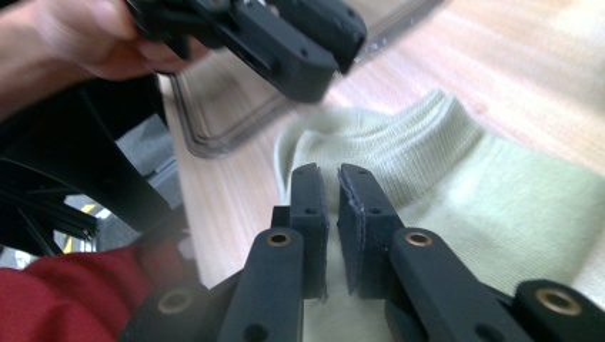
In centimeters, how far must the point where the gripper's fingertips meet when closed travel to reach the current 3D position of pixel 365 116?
5.2

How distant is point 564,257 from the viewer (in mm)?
93

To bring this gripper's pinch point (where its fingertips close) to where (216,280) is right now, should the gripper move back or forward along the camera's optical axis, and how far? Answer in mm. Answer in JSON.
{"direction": "forward", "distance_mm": 32}

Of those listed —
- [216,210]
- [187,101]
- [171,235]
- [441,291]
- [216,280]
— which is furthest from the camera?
[171,235]

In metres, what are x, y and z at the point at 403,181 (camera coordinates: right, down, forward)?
(0.033, 0.004, 0.101)

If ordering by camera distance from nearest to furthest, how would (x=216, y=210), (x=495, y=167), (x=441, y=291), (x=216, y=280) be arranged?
(x=441, y=291), (x=495, y=167), (x=216, y=280), (x=216, y=210)

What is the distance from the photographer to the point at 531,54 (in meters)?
0.137

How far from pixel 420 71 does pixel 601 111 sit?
0.074 metres

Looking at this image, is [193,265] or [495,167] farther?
[193,265]

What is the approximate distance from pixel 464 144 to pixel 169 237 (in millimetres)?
312

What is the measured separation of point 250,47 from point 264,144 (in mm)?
74

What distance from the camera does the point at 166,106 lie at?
0.255m

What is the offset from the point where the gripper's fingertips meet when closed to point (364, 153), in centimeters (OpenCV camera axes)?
(1.3, -1.2, -0.2)

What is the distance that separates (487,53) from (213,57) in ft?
0.669

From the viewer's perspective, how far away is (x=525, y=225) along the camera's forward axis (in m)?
0.100

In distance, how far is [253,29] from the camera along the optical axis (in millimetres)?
107

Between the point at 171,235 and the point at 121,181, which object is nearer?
the point at 171,235

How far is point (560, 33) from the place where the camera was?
0.136 metres

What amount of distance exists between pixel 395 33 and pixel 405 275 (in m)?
0.160

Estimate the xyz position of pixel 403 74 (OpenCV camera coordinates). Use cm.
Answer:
(5.4, -5.0, 16.4)

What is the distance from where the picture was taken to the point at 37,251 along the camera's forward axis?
3.679ft

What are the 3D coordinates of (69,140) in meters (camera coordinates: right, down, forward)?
(-0.255, -0.032, 0.337)

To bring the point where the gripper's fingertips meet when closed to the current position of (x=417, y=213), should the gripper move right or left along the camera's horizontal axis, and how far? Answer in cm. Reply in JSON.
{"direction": "right", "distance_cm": 2.9}

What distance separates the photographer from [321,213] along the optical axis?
7.4 cm

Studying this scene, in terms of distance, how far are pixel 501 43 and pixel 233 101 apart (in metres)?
0.159

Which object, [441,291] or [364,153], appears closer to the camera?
[441,291]

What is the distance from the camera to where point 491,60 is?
0.144 metres
